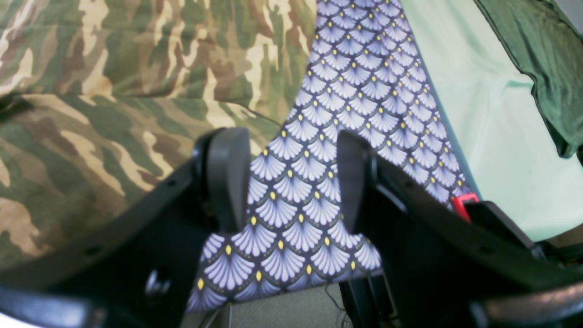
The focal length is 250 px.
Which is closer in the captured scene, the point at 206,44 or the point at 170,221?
the point at 170,221

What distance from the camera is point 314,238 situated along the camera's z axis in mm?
201

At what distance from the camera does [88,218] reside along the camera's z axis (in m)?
0.16

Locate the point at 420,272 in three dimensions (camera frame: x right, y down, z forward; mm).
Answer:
(34, 29, 66)

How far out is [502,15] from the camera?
480mm

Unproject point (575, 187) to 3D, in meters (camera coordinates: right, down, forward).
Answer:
(0.400, 0.033, 0.345)

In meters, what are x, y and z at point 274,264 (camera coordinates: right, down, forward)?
(-0.013, 0.074, 0.184)

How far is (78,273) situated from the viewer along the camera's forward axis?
0.153 feet

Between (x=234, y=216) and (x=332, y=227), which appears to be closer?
(x=234, y=216)

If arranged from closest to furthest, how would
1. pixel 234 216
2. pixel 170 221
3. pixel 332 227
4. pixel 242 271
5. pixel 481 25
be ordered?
pixel 170 221
pixel 234 216
pixel 242 271
pixel 332 227
pixel 481 25

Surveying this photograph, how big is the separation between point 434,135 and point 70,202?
339 mm

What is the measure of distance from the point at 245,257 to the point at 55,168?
14.1cm

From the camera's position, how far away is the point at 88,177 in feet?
0.55

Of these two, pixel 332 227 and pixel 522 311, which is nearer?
pixel 522 311

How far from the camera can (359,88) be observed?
282mm

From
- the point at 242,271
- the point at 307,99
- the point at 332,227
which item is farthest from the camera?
the point at 307,99

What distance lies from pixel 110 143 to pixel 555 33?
31.71 inches

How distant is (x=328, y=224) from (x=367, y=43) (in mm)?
231

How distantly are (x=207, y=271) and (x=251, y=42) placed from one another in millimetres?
214

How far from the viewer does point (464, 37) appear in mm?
401

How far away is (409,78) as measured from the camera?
1.007ft

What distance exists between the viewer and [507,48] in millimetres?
431

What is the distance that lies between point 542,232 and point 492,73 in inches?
9.24
